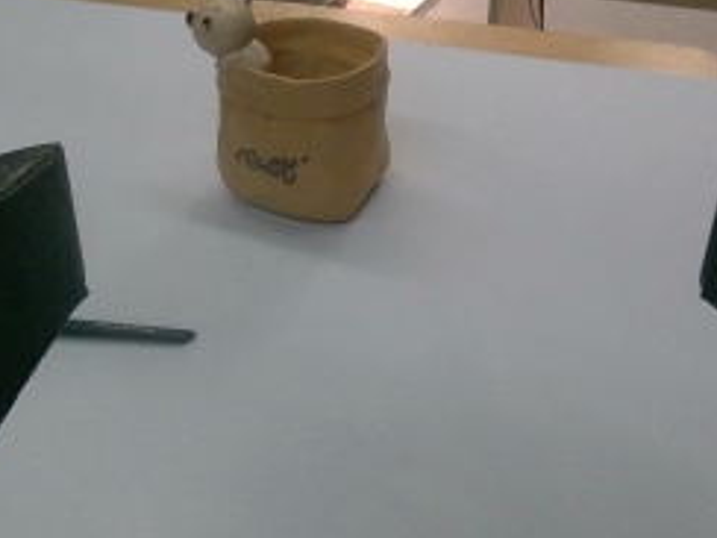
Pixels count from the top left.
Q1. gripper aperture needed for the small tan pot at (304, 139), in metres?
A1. About 0.074 m across.

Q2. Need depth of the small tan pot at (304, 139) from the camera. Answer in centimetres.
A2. It's roughly 28.0 cm from the lens.

